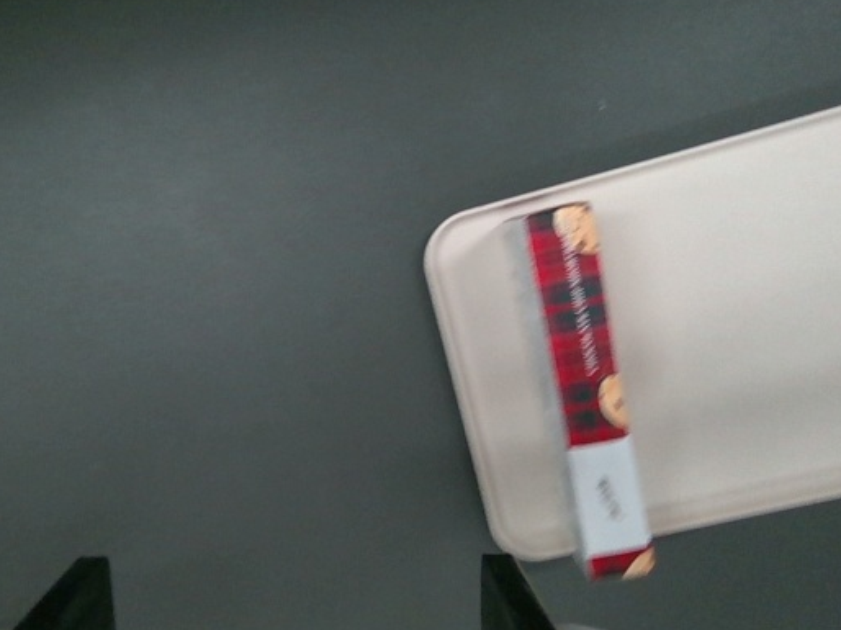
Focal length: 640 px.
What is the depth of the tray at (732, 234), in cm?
45.9
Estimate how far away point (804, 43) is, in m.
0.41
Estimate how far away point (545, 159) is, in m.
0.44
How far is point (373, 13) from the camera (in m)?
0.43
